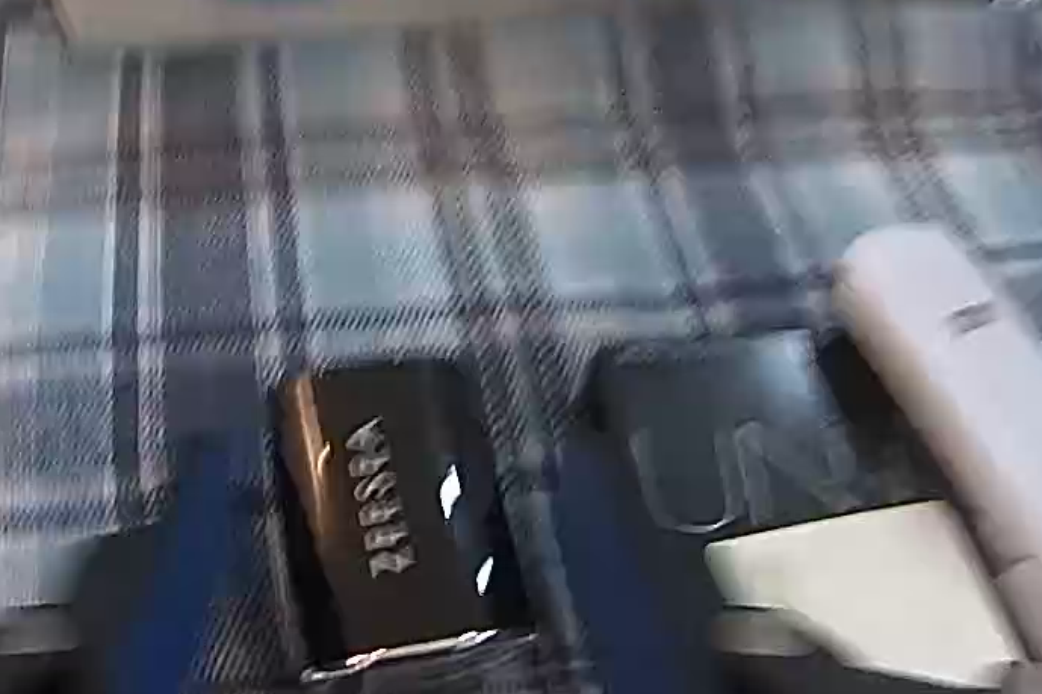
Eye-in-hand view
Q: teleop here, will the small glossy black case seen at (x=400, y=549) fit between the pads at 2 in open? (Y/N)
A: Y
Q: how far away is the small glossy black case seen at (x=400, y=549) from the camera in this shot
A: 0.101 m
